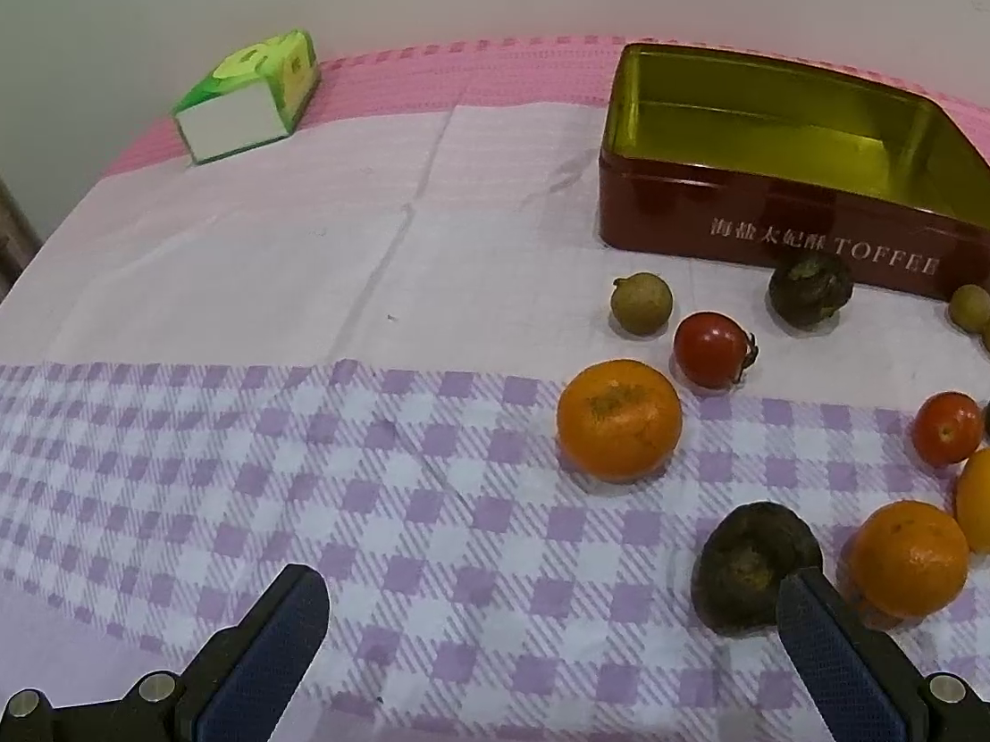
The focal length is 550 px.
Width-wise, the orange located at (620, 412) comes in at 0.042 m.
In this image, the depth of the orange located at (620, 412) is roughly 0.176 m.
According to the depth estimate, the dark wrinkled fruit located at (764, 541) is 0.154 m from the camera.
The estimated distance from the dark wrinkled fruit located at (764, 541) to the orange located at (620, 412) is 0.061 m.
